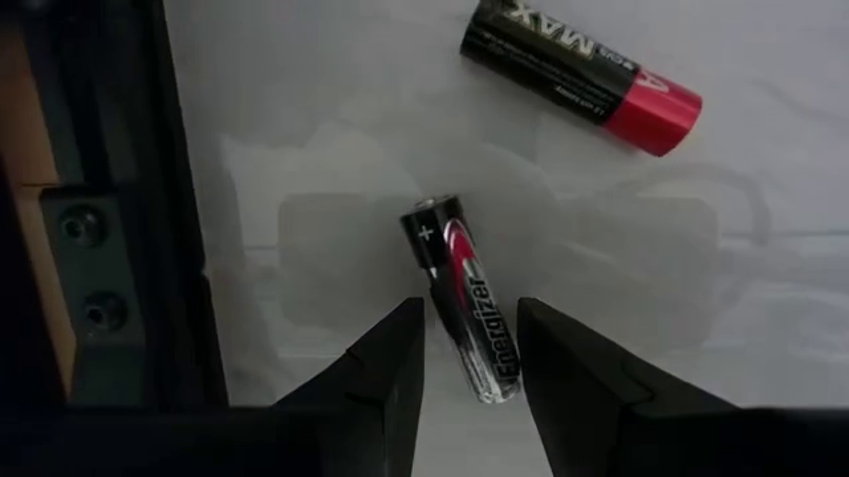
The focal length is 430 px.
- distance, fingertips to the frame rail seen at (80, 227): 0.086 meters
